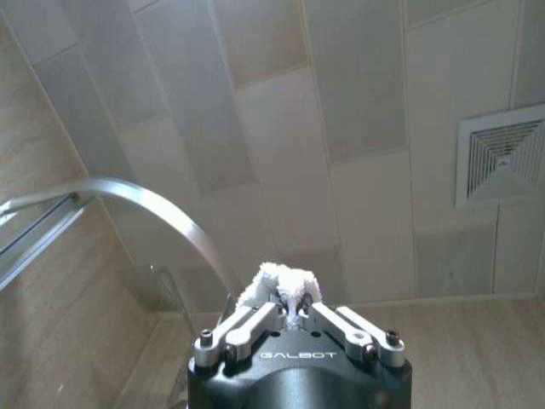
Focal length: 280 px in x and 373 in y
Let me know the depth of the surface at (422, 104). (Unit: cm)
95.7cm
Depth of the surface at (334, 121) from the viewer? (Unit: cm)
104.8cm
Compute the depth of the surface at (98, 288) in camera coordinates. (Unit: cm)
140.6cm
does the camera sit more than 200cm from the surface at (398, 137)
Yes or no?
no
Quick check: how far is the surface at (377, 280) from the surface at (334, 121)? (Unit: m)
0.611m
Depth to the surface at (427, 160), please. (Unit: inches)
40.5in
